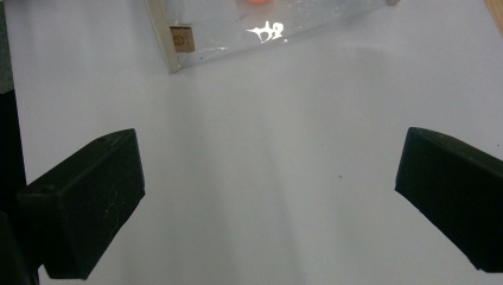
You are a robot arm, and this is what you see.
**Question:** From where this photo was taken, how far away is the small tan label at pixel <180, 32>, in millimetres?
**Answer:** 214

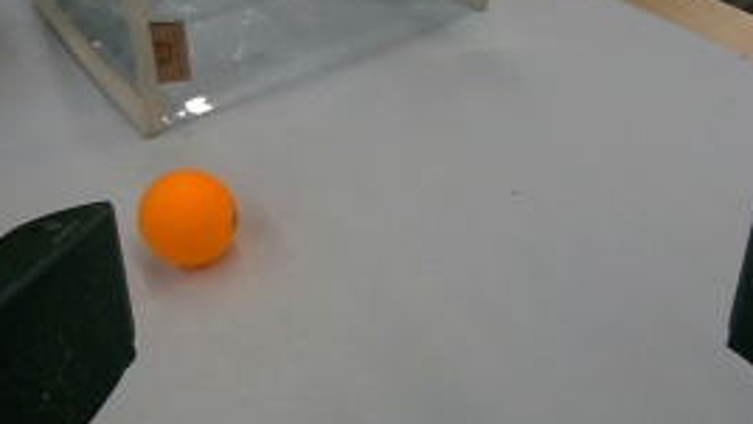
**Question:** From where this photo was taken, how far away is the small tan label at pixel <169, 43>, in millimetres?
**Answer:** 312

